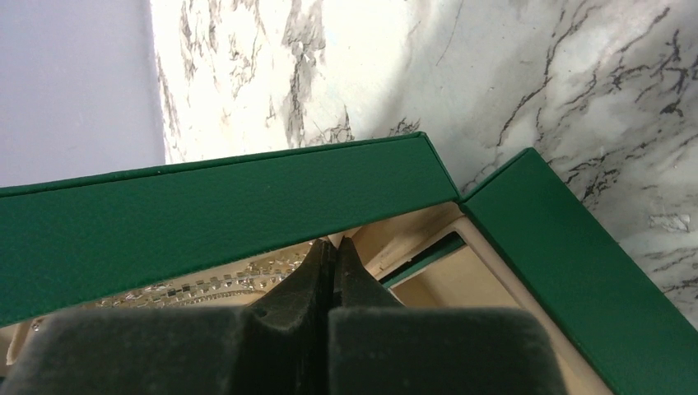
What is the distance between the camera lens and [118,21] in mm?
406

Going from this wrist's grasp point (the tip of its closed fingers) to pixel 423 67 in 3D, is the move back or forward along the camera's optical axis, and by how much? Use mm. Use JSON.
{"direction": "forward", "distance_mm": 30}

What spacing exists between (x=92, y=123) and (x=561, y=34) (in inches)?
22.72

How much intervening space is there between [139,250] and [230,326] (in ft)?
0.202

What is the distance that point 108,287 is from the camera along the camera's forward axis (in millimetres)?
76

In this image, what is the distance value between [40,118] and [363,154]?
1.723 ft

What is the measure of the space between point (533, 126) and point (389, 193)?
8.3 centimetres

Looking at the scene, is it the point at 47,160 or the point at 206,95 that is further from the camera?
the point at 47,160

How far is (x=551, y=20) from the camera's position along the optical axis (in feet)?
0.432

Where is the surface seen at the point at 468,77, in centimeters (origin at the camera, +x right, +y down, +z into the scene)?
(5.5, -5.6, 16.5)

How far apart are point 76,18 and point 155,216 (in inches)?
16.91

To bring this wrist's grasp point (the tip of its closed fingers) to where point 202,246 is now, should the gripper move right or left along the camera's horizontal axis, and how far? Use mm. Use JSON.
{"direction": "left", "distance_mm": 31}

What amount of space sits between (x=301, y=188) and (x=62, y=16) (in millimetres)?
433

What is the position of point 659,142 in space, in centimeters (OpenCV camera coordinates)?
(10.8, -2.0, 12.4)

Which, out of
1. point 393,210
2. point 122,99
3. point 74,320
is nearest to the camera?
point 74,320

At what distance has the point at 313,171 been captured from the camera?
10.6 centimetres

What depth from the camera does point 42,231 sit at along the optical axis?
0.250ft

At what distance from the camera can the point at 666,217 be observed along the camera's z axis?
13.2 cm

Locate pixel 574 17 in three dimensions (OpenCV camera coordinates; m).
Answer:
(0.080, -0.065, 0.126)

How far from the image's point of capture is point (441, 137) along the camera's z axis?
0.189 meters

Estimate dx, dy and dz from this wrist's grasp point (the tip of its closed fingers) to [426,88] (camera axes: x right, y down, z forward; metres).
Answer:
(0.044, -0.076, 0.035)

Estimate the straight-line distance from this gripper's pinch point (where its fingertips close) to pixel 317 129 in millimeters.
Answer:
139

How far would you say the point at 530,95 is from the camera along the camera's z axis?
5.84 inches

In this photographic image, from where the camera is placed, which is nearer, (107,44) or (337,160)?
(337,160)

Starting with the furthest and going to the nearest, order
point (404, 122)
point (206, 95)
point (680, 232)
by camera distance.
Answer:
1. point (206, 95)
2. point (404, 122)
3. point (680, 232)

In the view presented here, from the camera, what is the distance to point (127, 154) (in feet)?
1.935

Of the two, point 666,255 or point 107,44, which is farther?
point 107,44
